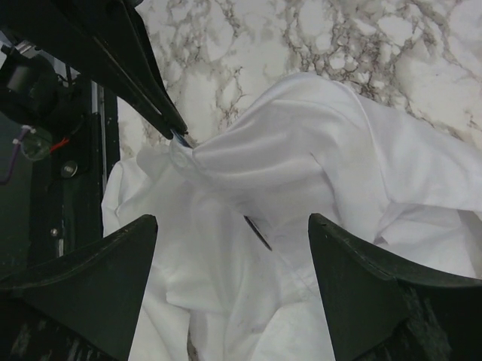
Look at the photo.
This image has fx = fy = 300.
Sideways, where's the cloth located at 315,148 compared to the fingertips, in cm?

right by 6.7

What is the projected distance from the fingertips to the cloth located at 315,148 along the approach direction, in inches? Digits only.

3.9

